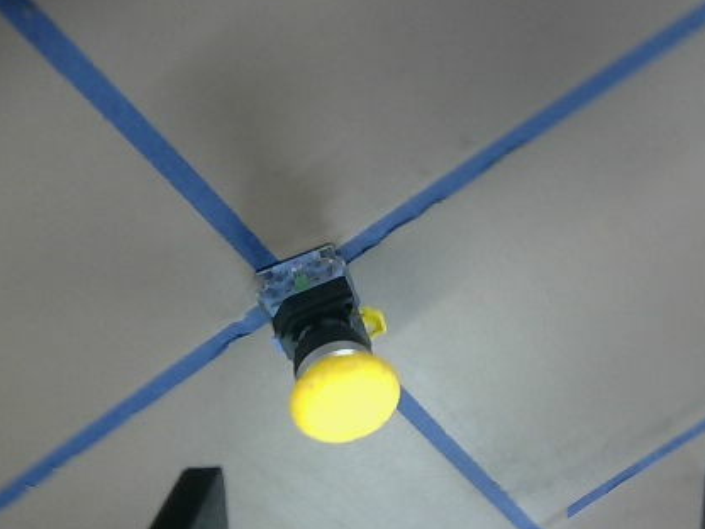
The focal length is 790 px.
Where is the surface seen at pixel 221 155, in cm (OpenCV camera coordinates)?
(-4.7, -4.0, 29.3)

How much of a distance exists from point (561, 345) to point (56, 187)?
239 mm

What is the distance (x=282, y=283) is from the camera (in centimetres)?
31.3

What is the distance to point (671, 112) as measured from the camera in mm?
323

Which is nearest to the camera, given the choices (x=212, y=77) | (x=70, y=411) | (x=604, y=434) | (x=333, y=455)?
(x=212, y=77)

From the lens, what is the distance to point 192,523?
0.124 meters

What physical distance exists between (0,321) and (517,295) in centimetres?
21.6

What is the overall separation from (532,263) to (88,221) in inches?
7.34

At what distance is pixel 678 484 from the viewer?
475mm

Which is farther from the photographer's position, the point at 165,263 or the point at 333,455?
the point at 333,455

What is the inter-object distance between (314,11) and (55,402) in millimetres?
194

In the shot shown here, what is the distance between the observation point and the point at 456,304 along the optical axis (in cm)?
35.6

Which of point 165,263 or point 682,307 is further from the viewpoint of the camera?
point 682,307

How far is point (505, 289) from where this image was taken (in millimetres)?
358

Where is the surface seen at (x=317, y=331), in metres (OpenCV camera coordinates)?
(-0.012, 0.024, 0.284)

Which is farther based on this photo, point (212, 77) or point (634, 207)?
point (634, 207)

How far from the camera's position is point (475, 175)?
0.321m

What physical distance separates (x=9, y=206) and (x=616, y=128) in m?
0.234

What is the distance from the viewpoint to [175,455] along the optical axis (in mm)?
369

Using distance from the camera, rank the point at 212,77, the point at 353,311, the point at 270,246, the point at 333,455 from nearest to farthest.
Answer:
the point at 212,77 < the point at 353,311 < the point at 270,246 < the point at 333,455

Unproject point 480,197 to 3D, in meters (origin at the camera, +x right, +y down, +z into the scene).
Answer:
(0.053, -0.028, 0.327)

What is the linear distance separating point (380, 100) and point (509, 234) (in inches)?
3.46

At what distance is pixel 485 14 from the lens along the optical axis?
28.4 centimetres
